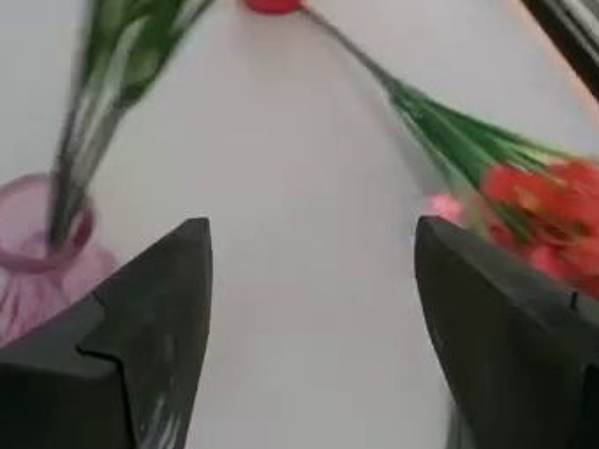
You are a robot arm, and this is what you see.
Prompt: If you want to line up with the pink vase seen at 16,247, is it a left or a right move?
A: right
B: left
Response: B

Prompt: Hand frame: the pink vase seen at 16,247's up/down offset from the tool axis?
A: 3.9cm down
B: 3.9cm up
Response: A

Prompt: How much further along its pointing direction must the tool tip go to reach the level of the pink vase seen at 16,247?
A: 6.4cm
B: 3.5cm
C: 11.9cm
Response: A

